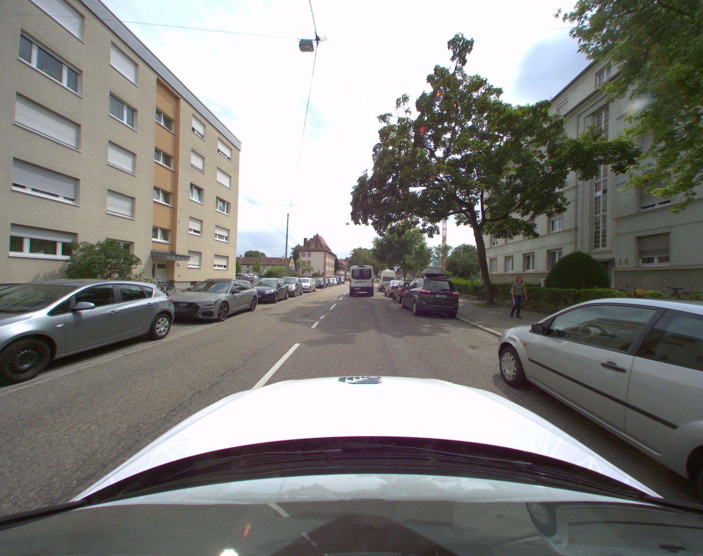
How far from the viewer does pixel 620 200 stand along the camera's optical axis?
51.4 ft

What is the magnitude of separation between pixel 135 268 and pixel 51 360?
12.9 metres

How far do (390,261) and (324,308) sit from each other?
3217 cm

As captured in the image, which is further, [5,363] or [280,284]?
[280,284]

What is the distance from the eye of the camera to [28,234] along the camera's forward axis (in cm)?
1167

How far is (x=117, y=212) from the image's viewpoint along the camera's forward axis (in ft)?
51.3

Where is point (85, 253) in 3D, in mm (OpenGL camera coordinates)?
(-14188, 1183, -13758)

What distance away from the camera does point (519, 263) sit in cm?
2539

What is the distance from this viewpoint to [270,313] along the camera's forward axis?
11.3 meters

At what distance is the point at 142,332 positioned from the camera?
6.19 m

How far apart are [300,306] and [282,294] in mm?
3466

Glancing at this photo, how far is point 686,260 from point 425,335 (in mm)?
14820

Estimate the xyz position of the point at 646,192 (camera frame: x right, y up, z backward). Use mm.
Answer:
(6384, 1812, -5790)

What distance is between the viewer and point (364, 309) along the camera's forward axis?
12725 mm

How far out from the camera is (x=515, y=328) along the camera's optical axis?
3.98 meters

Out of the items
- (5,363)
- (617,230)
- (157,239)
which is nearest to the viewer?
(5,363)

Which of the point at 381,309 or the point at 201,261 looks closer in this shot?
the point at 381,309

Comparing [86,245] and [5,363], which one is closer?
[5,363]

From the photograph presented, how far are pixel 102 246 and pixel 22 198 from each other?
3103mm

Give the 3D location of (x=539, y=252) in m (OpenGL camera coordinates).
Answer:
(15.74, 2.04, -22.62)

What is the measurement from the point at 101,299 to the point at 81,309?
5.89 ft

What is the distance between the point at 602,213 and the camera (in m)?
17.3

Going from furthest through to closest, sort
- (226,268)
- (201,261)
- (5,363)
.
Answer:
(226,268)
(201,261)
(5,363)
